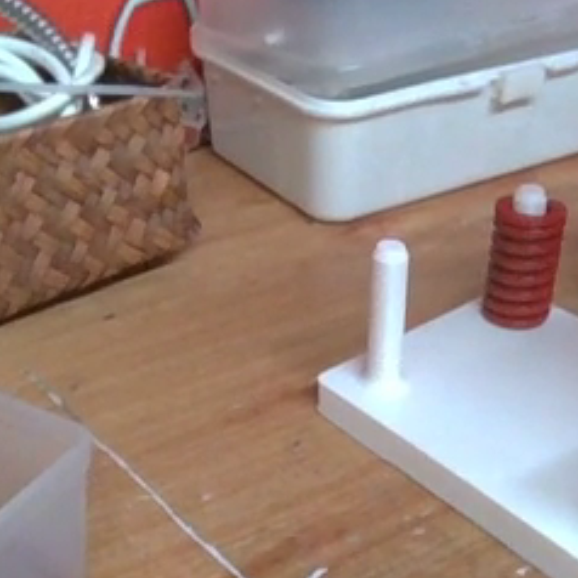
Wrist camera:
Prompt: The large red spring at [528, 219] — how long is it?
Response: 5.9 cm.

Prompt: will need to grip the large red spring at [528, 219], how wide is it
Response: 2.7 cm.

Prompt: At what distance from the camera does the large red spring at [528, 219] appear?
Response: 38.4 cm.

